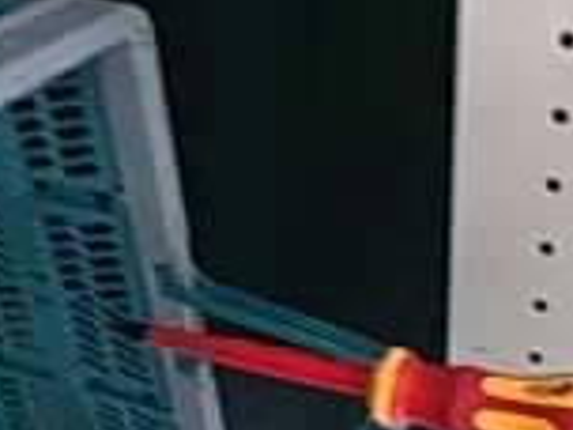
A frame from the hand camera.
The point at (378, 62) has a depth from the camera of 353 mm.
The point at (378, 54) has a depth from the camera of 351 mm.
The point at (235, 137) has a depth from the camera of 414 mm.
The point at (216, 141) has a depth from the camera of 420 mm.
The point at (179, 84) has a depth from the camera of 414 mm.
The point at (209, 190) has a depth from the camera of 440 mm.
